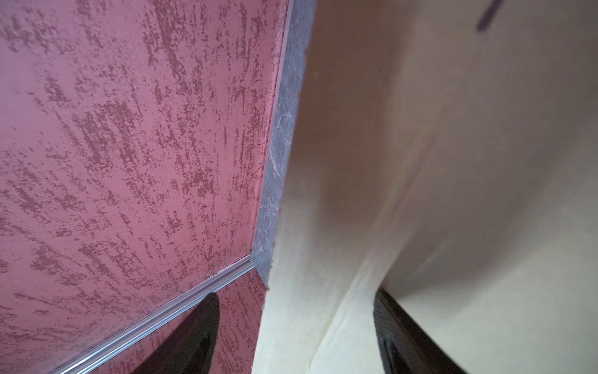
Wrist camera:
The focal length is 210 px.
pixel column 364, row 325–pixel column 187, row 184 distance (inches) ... 12.6
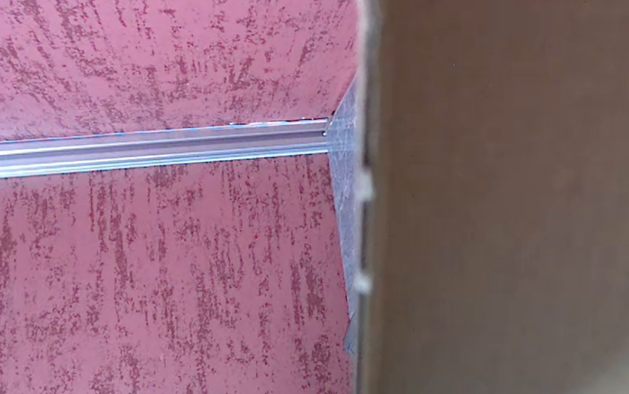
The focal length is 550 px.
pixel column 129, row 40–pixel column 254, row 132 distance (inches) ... 10.9
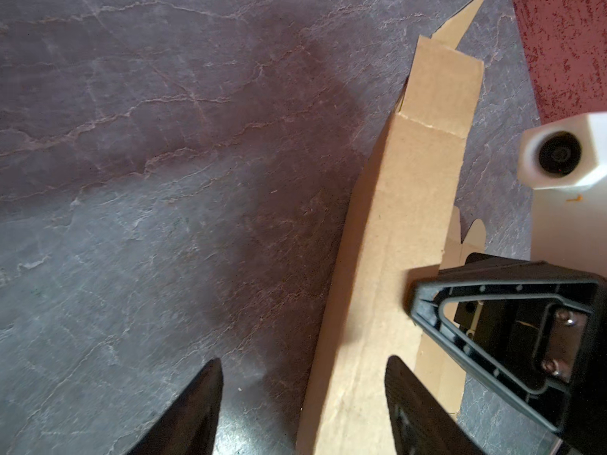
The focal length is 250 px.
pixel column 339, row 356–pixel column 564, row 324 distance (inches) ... 3.9
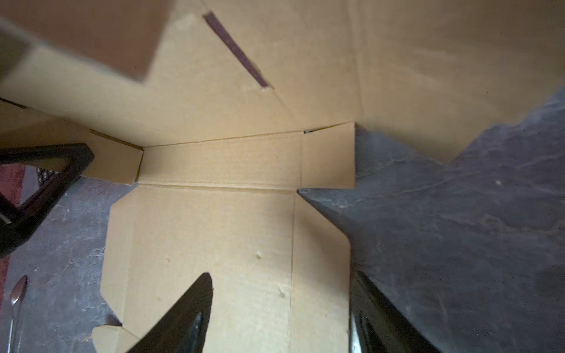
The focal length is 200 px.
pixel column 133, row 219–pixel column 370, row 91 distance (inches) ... 10.1
